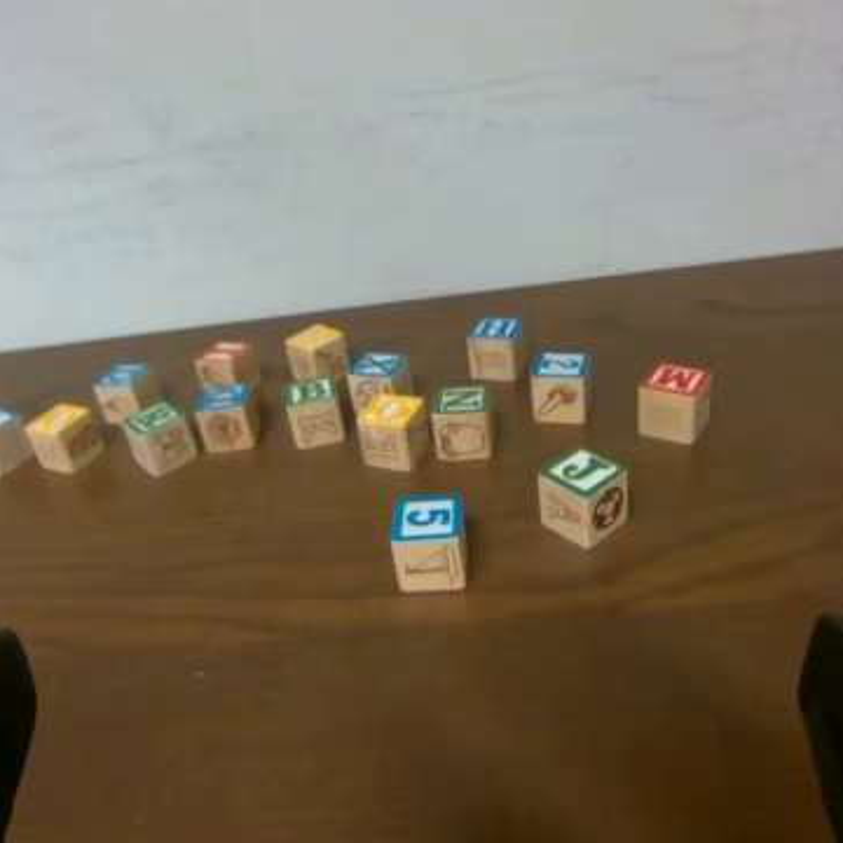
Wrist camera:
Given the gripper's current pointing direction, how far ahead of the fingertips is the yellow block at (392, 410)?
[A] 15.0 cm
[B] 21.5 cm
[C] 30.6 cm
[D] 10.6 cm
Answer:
C
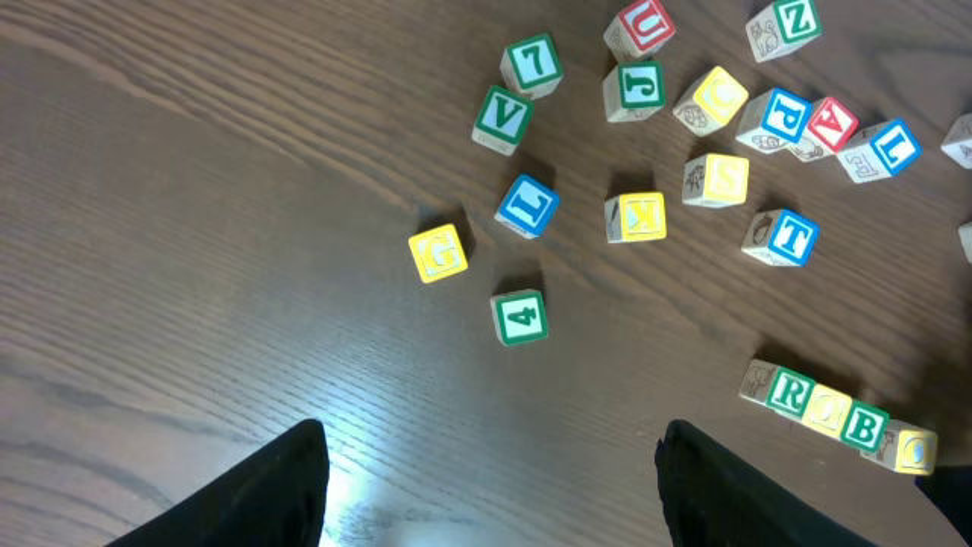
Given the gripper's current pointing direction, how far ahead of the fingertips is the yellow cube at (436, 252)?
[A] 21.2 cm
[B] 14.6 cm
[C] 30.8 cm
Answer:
A
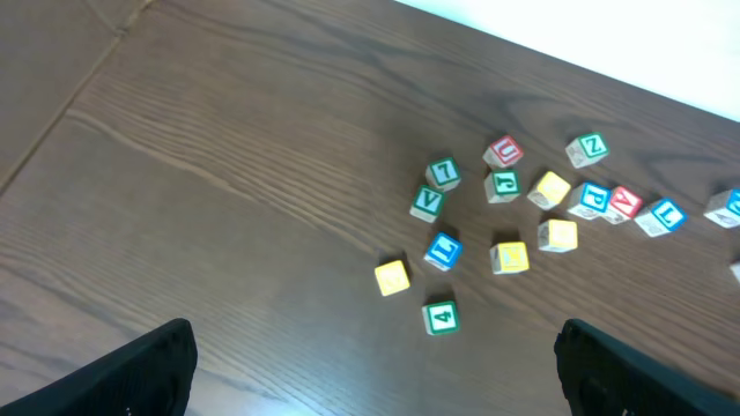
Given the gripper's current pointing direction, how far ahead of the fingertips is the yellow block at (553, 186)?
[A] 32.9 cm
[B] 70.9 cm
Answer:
A
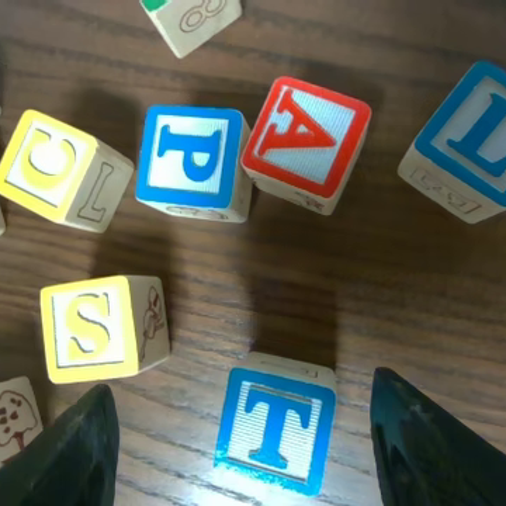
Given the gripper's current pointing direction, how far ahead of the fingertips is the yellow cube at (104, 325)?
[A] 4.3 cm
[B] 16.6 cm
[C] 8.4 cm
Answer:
A
